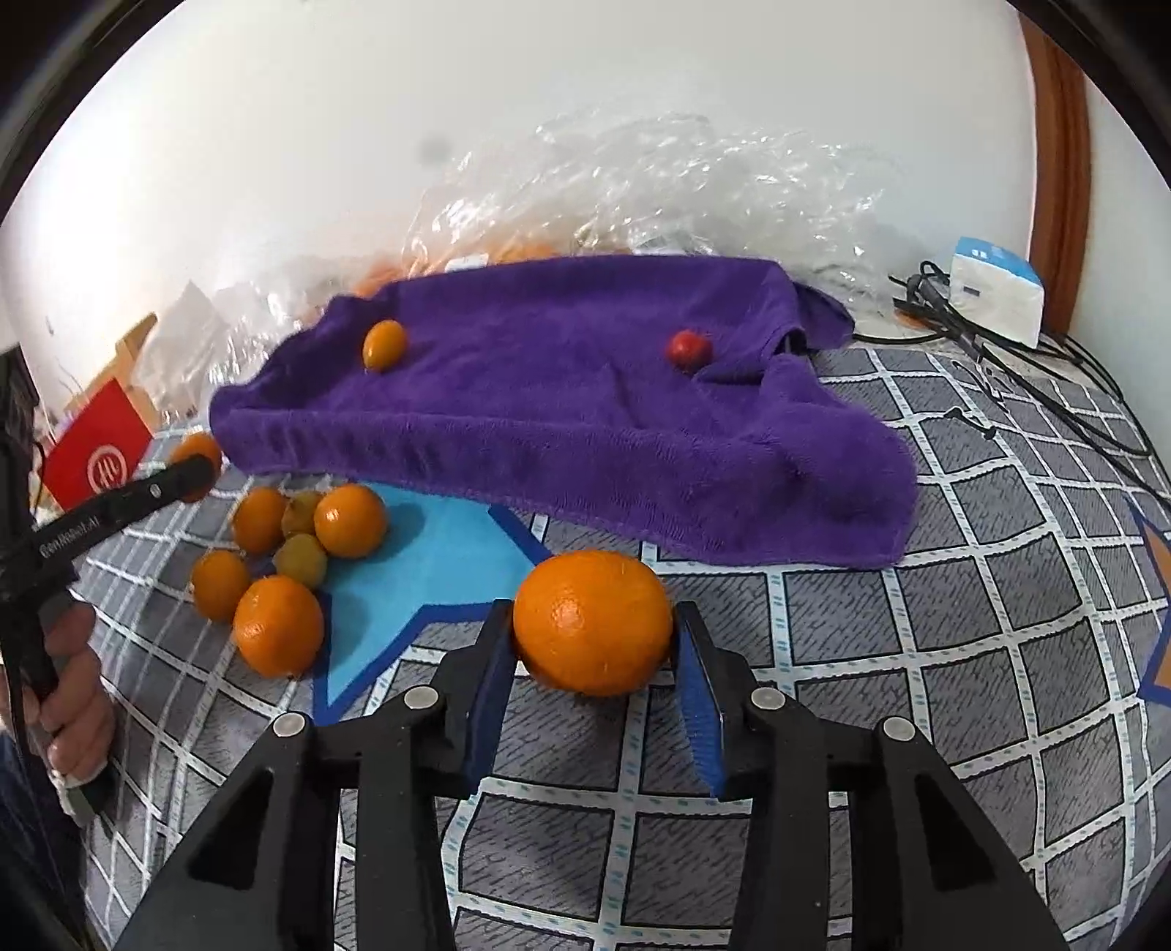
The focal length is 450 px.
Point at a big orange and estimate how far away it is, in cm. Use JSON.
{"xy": [591, 615], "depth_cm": 9.6}
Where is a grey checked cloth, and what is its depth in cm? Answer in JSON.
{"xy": [575, 846], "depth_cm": 9.0}
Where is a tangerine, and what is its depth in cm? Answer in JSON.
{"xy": [351, 519], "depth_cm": 16.2}
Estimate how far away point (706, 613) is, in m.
0.135
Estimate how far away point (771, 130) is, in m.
0.298
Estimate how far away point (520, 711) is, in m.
0.121
